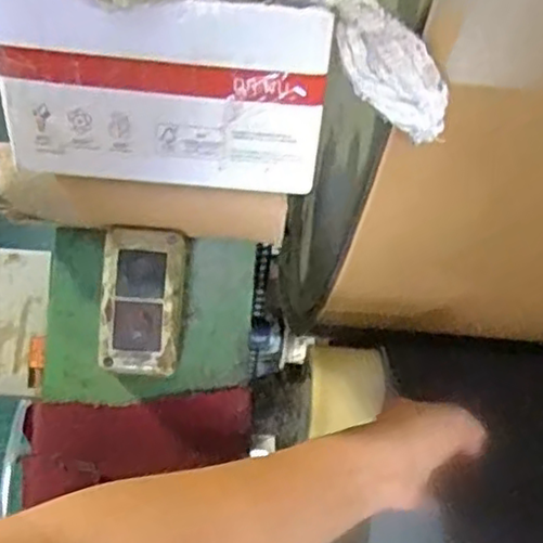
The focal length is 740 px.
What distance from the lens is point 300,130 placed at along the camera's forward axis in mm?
364

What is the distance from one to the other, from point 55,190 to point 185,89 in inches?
3.66

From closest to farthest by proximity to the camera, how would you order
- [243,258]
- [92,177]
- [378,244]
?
[92,177]
[243,258]
[378,244]

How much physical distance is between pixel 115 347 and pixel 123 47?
0.146 metres

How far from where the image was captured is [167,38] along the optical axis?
340 millimetres

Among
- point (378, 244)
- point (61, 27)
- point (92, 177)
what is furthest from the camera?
point (378, 244)

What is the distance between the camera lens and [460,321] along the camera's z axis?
720mm

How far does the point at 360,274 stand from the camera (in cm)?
60.8

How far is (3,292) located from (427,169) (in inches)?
10.75

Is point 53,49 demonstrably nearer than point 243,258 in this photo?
Yes

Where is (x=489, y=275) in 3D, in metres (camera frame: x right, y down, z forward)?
(0.185, 0.006, 0.641)

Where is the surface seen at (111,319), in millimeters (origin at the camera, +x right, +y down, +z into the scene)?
(-86, 26, 395)

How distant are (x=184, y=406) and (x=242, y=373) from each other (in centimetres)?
3.9

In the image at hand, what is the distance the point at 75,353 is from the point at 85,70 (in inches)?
6.27

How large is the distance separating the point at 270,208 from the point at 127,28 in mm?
115

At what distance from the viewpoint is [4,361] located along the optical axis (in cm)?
43.1

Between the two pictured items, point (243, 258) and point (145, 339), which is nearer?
point (145, 339)

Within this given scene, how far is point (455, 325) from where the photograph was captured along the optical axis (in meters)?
0.729

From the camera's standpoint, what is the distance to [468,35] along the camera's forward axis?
15.72 inches

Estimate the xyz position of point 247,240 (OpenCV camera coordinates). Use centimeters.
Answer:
(-1.4, -1.7, 43.2)

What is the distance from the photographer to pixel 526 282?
2.178 feet

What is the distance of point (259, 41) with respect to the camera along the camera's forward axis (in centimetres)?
34.4

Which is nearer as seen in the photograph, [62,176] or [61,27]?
[61,27]
